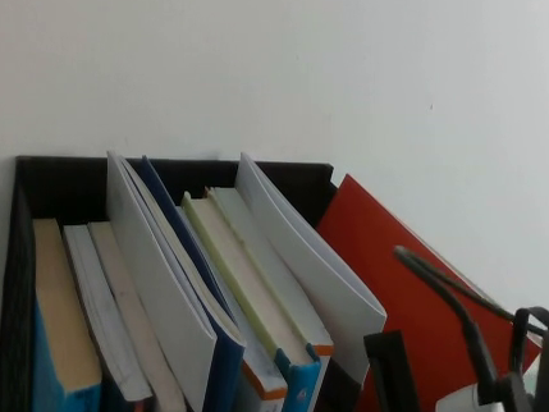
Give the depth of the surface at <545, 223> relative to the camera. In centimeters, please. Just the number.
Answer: 76
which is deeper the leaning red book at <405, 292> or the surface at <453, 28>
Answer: surface at <453, 28>
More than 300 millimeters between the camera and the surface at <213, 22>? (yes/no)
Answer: yes
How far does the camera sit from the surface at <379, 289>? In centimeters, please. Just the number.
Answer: 53
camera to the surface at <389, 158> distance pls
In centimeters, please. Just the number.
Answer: 64
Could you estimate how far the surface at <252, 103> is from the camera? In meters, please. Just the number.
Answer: 0.57
